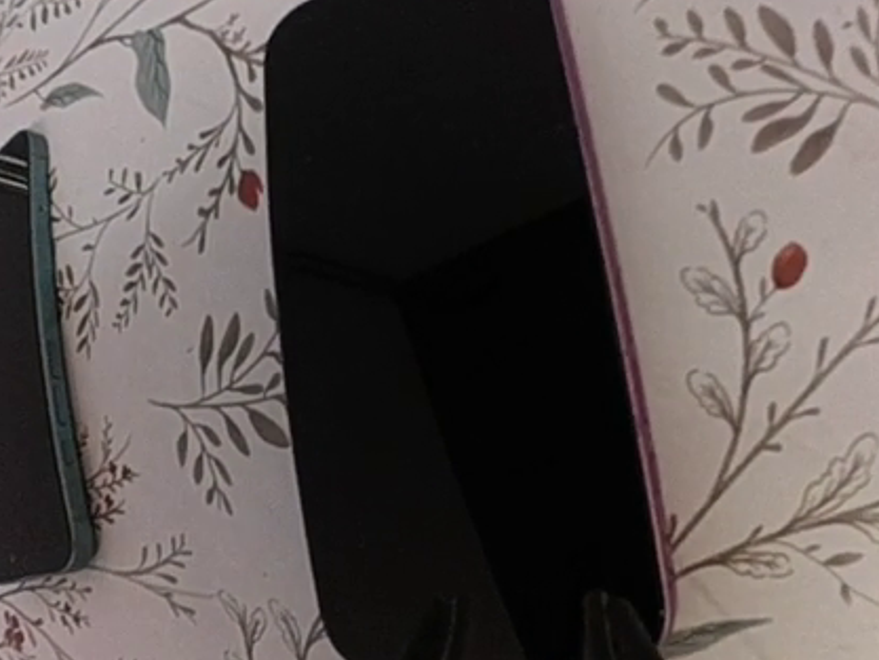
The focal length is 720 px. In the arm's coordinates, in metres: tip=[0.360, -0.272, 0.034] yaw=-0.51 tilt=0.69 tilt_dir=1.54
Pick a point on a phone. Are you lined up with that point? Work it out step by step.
Phone: at (475, 462)
Going straight down, the gripper lands at: (572, 589)
Gap right in the image: about -0.018 m
Gap up in the image: about 0.021 m
Image right, in the arm's axes = (cos(yaw), sin(yaw)) = (cos(-0.51), sin(-0.51)) = (0.873, -0.488)
Image up, in the arm's axes = (-sin(yaw), cos(yaw)) = (0.488, 0.873)
Move = gap right * image right + gap up * image up = -0.018 * (0.873, -0.488) + 0.021 * (0.488, 0.873) = (-0.005, 0.027) m
Target = tip + move = (0.360, -0.272) + (-0.005, 0.027) = (0.355, -0.245) m
Distance to move = sqrt((-0.005)^2 + 0.027^2) = 0.027 m
Lined up (within 0.02 m)? 0.027 >= 0.02, so no
